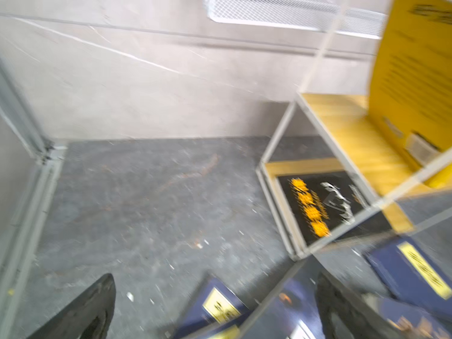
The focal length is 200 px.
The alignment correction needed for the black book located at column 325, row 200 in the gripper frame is 9 in right and 6 in down.
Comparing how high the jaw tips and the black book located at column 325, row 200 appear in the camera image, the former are lower.
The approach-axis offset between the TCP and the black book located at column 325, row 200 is 11 in.
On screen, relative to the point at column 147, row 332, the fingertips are higher.
